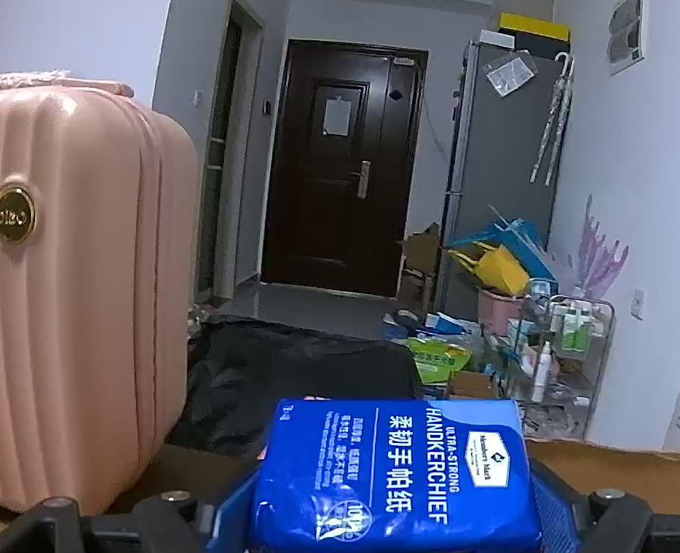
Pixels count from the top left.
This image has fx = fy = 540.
Check if the spot at pixel <259, 269> is closer to camera than the spot at pixel <492, 265>. True or false? false
What's the range from the camera to the spot at pixel <635, 134>? 1.69 metres
What's the distance from my viewpoint to the spot at pixel <216, 269>? 3.88 metres
